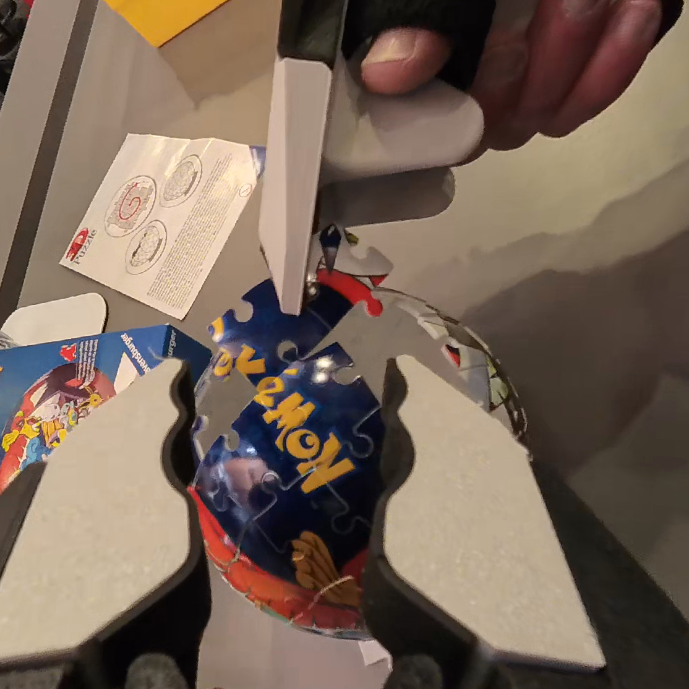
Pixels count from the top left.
(1) What is the distance between the surface at (518, 99) and the surface at (646, 99), measured point to point?
Solution: Roughly 13.3cm
(2) Can you tell how far the surface at (259, 657) is from the camera?
Solution: Roughly 24.3cm
(3) Guess how far the surface at (605, 321) is from the lens.
Solution: Roughly 24.4cm
(4) Give me the depth of the surface at (646, 99).
Solution: Roughly 27.9cm
